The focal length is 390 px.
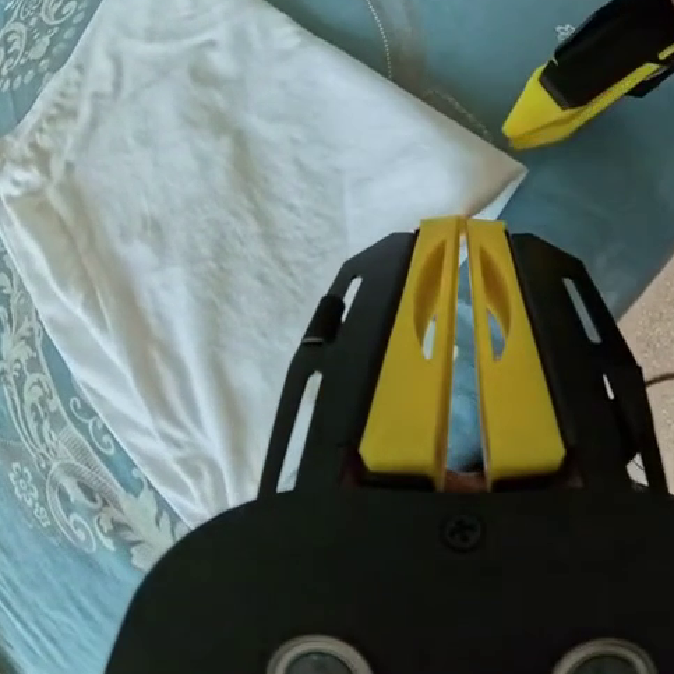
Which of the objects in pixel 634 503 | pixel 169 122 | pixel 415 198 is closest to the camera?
pixel 634 503

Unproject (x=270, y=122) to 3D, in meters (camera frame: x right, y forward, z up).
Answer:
(-0.066, 0.306, 0.177)

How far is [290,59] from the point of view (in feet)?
0.989

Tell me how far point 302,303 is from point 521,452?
24.1 cm

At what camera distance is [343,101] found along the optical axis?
0.288m

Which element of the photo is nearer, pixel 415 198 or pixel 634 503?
pixel 634 503

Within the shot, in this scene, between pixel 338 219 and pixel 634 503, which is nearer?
pixel 634 503

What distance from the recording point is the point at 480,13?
0.283 m

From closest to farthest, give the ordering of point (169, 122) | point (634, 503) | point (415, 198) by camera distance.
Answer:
1. point (634, 503)
2. point (415, 198)
3. point (169, 122)

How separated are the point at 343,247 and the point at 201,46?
0.271m

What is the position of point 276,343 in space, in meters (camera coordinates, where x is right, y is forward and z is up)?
(-0.044, 0.297, -0.006)

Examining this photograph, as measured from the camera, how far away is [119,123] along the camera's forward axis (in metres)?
0.346

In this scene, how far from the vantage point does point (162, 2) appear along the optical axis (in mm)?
335

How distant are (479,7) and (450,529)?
0.441 m

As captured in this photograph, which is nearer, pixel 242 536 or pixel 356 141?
pixel 242 536

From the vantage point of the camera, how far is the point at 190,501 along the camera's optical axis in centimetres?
31.1

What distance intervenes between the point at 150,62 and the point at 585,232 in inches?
18.68

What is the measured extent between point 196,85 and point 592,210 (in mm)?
391

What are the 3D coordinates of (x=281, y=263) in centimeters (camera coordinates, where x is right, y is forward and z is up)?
(-4.3, 29.8, 5.4)

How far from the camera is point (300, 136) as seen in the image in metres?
0.299

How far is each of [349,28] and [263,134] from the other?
150 mm

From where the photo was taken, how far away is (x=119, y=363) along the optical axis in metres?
0.316

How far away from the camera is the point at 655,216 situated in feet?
0.851
